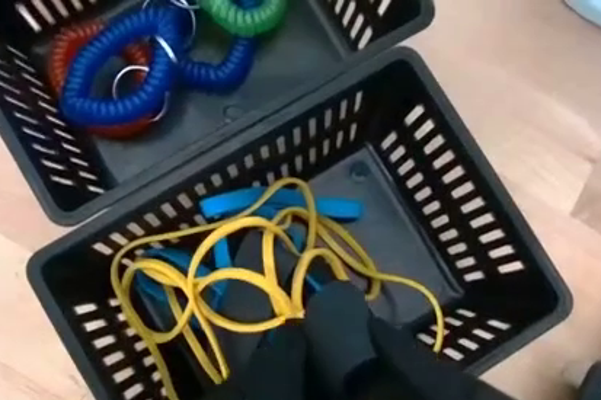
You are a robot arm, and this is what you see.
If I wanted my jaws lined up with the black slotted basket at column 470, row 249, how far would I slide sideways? Right: 0.062 m
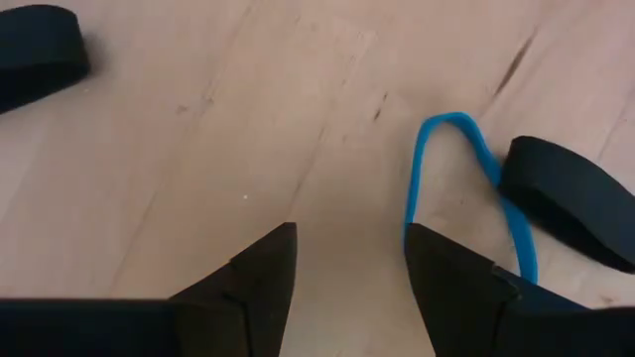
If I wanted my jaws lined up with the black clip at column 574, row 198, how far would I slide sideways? Right: 0.071 m
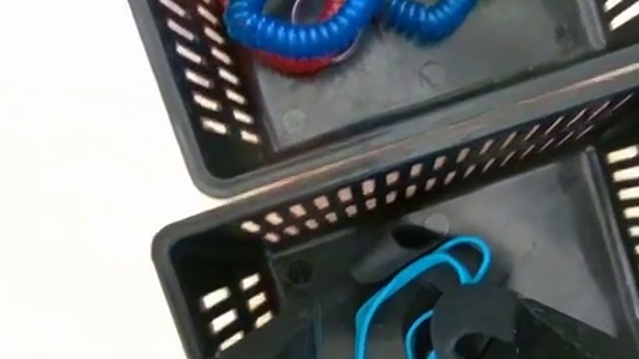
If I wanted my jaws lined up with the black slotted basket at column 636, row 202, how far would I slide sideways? Right: 0.078 m
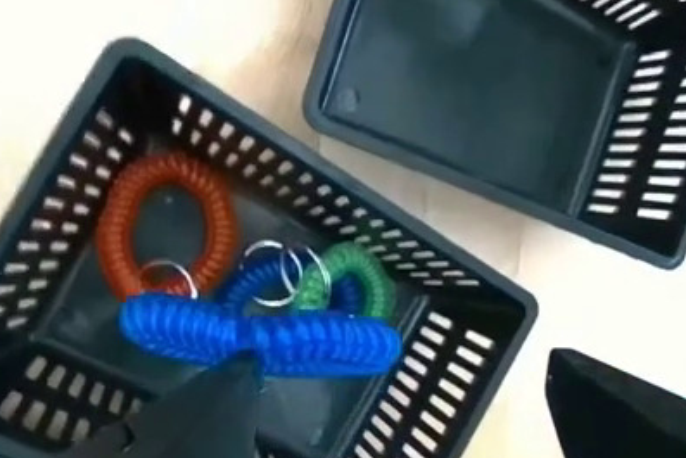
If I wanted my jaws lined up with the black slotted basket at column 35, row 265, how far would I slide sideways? Left: 0.107 m
